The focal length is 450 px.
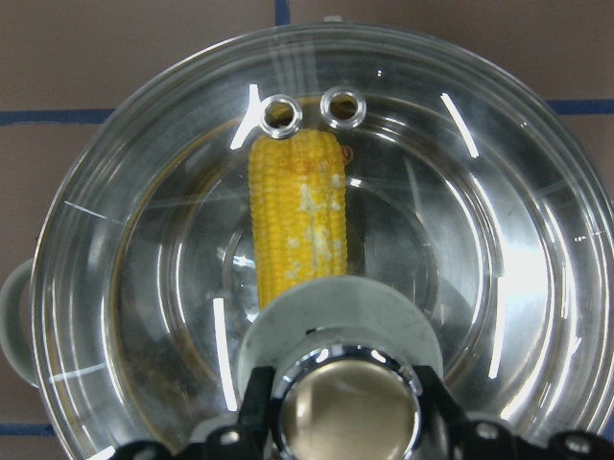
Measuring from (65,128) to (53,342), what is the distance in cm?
18.5

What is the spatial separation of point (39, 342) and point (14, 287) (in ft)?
0.104

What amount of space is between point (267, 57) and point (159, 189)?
82 mm

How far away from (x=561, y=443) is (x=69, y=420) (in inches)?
7.51

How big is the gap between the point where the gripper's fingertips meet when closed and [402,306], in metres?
0.037

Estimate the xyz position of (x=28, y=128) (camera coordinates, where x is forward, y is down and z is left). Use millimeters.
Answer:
(321, -73, 203)

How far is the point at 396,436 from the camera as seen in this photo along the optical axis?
0.132m

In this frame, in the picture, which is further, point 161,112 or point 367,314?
point 161,112

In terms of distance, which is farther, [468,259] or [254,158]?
[468,259]

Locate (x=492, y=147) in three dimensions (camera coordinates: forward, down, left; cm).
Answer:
(20.9, -3.9, -8.6)

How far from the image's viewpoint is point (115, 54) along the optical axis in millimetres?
306

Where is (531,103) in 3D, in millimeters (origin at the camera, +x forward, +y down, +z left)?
(190, -54, -95)

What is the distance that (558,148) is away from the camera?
19.2cm

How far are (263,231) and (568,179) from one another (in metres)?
0.143

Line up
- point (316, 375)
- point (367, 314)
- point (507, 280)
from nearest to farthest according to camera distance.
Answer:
1. point (316, 375)
2. point (367, 314)
3. point (507, 280)

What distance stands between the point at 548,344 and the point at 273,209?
151 millimetres

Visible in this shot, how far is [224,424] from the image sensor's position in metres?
0.118

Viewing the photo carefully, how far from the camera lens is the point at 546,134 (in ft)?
0.631

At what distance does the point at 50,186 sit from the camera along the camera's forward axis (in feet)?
1.088

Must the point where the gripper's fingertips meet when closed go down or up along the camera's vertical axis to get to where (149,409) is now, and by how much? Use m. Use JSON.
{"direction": "down", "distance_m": 0.031}

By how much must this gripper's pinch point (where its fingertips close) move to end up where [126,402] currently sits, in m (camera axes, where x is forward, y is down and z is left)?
(0.052, 0.024, 0.099)

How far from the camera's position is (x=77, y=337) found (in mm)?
203

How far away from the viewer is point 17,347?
0.678 ft

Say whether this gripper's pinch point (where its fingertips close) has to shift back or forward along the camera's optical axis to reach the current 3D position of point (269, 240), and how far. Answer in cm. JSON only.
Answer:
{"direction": "forward", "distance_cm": 6.7}

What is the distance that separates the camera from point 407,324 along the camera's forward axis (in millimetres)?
159

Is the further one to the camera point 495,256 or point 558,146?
point 495,256

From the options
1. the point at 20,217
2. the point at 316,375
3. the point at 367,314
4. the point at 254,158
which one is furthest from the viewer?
the point at 20,217
